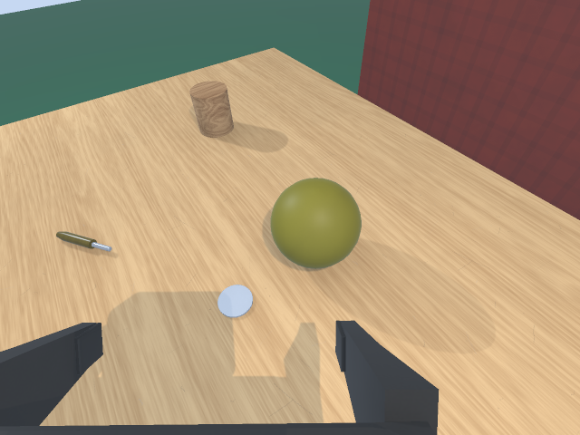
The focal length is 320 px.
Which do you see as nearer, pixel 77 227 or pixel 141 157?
pixel 77 227

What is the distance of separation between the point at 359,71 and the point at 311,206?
215.5 centimetres

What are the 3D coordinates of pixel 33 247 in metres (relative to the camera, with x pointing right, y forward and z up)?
(-0.218, 0.272, -0.026)

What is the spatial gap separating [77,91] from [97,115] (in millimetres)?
2043

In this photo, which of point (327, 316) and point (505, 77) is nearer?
point (327, 316)

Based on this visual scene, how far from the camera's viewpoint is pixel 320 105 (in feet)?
1.369

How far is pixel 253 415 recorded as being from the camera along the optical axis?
0.606 feet

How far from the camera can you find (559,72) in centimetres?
42.7

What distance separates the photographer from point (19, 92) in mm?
2021

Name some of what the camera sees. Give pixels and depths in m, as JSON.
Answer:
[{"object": "coin", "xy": [235, 301], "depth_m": 0.231}, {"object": "plug", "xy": [82, 240], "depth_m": 0.266}, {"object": "ball", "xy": [315, 223], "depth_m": 0.204}, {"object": "cylinder", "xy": [212, 109], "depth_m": 0.349}]

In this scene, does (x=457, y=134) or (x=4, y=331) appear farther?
(x=457, y=134)

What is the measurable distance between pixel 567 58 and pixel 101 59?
2.764 m

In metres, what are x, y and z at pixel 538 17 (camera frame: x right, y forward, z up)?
(0.327, 0.420, 0.262)

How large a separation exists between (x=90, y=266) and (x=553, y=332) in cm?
34.0

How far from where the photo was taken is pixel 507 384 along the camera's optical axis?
0.629 ft

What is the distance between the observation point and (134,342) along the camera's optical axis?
21.5 cm

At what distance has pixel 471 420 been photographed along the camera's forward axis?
18.0 centimetres

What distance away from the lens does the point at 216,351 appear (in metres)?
0.210
